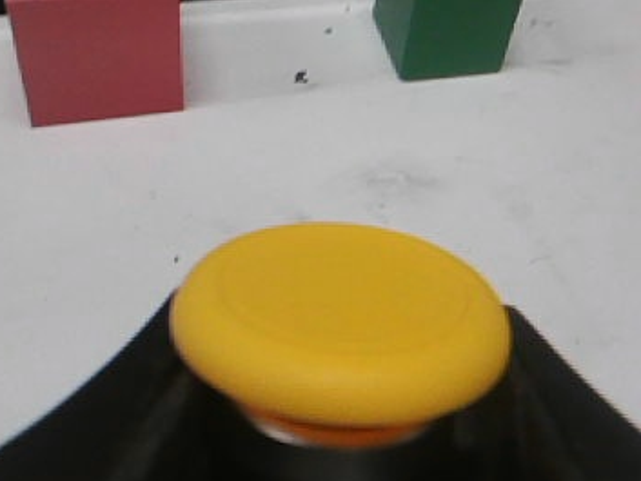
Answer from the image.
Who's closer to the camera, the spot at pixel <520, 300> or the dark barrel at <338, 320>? the dark barrel at <338, 320>
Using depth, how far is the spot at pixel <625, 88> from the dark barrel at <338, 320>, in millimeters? approximately 335 mm
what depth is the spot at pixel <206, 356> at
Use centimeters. approximately 9.4 cm
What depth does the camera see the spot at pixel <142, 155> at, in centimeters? approximately 34.6 cm
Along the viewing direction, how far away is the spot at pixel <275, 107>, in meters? approximately 0.367 m
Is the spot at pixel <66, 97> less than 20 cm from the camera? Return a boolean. false
